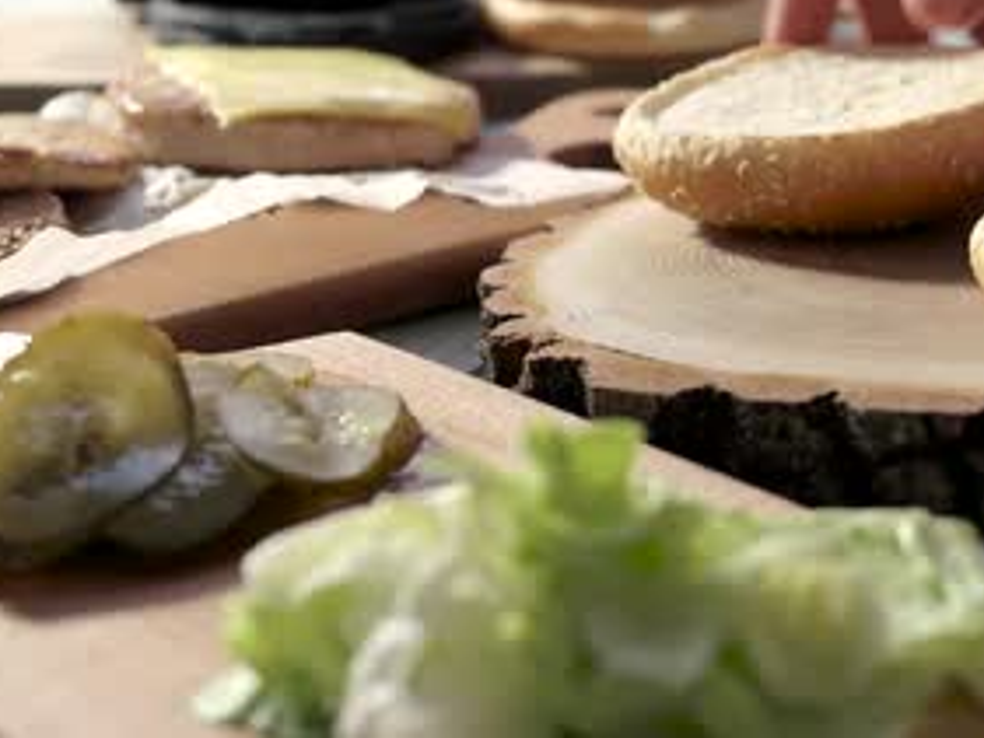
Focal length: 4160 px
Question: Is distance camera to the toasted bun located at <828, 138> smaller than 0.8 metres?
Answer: no

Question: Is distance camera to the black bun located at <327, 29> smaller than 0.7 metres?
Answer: no

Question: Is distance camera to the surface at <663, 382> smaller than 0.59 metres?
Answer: no

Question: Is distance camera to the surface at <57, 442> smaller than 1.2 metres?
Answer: yes

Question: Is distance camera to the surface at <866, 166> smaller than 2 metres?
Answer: yes

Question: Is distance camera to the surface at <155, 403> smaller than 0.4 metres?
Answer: no

